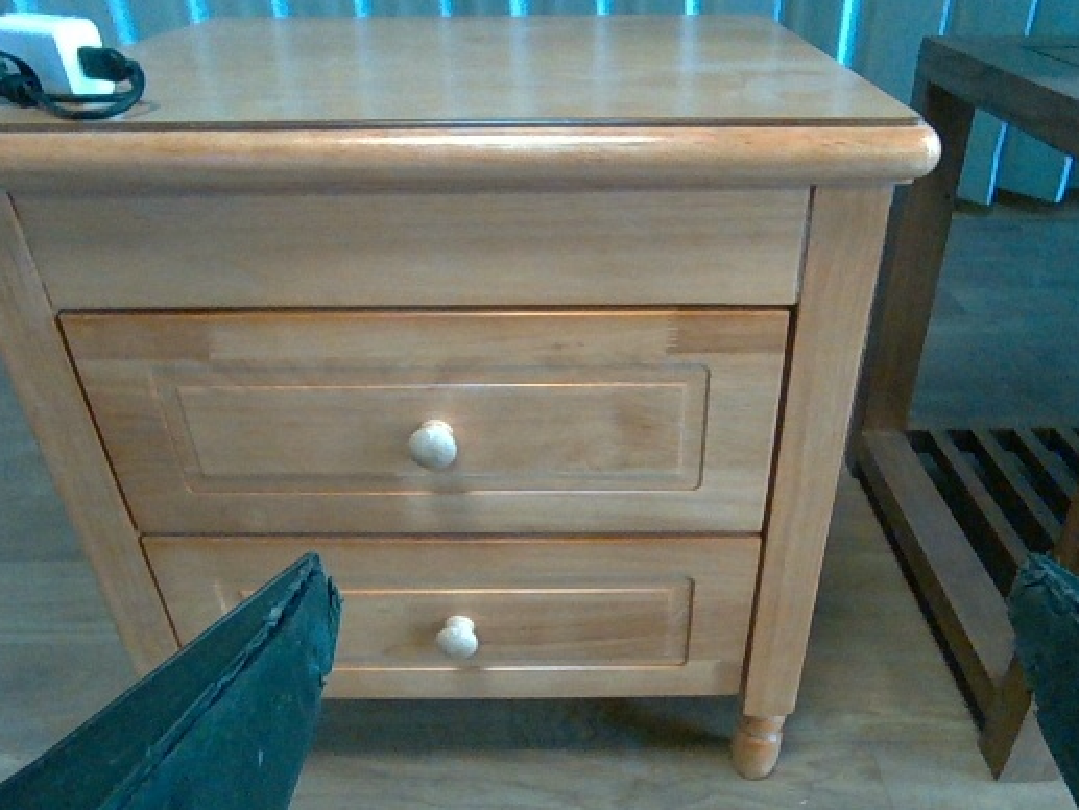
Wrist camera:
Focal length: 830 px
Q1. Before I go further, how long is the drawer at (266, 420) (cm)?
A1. 36.4

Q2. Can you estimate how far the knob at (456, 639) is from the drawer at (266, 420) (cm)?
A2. 17.9

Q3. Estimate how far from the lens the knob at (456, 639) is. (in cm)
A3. 51.2

